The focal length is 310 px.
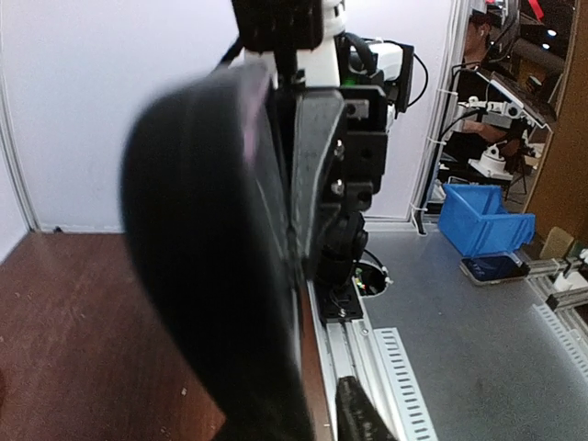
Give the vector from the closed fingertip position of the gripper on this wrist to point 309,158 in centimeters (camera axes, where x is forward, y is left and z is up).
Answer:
(2.7, -0.2, 8.1)

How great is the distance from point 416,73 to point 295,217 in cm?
59.3

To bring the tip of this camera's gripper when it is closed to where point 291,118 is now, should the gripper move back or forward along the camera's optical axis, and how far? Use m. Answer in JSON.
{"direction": "forward", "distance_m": 0.045}

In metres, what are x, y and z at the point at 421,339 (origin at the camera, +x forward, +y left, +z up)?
(0.439, -0.186, -0.170)

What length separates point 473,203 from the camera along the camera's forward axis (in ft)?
2.338

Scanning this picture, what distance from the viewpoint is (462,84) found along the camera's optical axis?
1.819 ft

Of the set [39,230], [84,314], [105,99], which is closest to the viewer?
[84,314]

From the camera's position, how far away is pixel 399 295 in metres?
0.524

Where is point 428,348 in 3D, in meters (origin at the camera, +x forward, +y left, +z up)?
(0.424, -0.193, -0.181)

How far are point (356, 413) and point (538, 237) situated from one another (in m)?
3.119

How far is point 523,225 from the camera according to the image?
60.9 centimetres

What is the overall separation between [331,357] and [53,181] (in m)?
0.746

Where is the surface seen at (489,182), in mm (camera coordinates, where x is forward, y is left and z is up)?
(1089, -757, 194)

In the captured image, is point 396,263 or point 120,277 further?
point 396,263

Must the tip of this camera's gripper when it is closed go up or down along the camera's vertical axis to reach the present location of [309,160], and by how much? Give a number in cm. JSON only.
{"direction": "up", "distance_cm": 8.0}

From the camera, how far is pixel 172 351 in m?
0.392

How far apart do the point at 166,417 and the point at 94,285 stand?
30.3 cm

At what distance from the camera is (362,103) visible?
14.8 cm

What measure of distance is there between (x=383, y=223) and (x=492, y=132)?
2.511 feet

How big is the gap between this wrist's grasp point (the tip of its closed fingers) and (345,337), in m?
0.373

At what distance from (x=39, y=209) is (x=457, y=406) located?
39.67 inches

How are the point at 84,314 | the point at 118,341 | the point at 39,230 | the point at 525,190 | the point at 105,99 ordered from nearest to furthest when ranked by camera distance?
the point at 118,341 → the point at 84,314 → the point at 105,99 → the point at 39,230 → the point at 525,190

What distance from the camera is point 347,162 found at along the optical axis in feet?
0.548

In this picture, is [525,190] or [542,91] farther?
[525,190]

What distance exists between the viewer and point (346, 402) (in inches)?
2.95

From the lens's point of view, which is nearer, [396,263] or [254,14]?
[254,14]

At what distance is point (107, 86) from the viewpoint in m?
0.506
